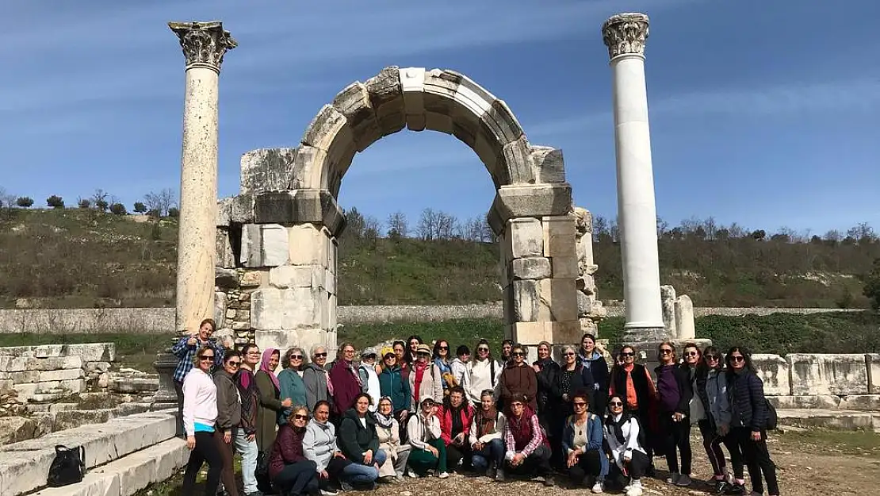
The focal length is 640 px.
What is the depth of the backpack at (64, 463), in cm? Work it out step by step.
Endpoints: (60, 444), (60, 486)
Real size ≈ 32.5 cm
Size in the image = 486 − 444 = 42 px
Depth = focal length × real size ÷ size in the image = 640 × 32.5 ÷ 42 = 495.2 cm
